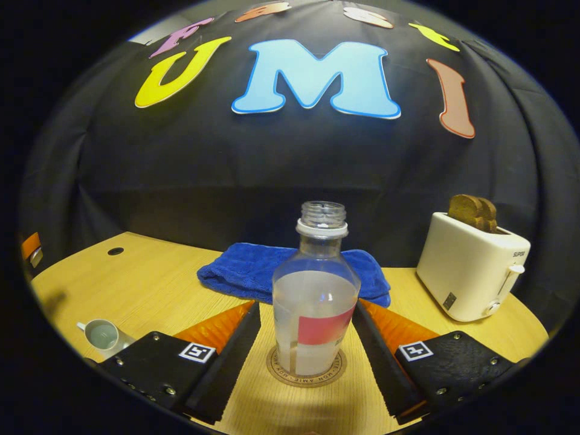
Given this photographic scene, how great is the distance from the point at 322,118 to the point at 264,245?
319 mm

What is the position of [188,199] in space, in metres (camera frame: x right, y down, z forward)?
(-0.238, -0.050, 0.408)

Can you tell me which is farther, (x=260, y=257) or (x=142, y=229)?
(x=142, y=229)

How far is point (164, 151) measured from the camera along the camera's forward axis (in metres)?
0.384

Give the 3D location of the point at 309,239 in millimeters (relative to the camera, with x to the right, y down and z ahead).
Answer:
(10, 13, 98)

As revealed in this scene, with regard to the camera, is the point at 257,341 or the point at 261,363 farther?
the point at 257,341

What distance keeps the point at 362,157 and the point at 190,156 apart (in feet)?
1.209

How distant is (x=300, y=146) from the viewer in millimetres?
342

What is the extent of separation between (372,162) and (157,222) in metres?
0.565

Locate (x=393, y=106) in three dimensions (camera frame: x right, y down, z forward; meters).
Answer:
(0.208, -0.266, 0.295)

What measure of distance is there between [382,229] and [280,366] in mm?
341

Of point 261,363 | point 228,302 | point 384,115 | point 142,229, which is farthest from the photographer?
point 142,229

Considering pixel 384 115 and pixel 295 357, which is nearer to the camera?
pixel 295 357

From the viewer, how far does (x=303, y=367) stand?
0.110 metres

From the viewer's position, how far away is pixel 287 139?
34.0 centimetres

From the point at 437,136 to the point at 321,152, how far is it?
0.899 feet

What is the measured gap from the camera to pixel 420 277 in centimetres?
30.9

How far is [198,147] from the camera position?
36.7cm

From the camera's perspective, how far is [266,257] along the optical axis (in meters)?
0.364

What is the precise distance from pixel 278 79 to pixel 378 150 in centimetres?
27.0

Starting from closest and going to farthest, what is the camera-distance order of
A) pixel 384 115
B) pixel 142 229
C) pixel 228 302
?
pixel 228 302, pixel 384 115, pixel 142 229

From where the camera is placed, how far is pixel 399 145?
31.8cm

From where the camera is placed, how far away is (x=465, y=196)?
0.694 feet
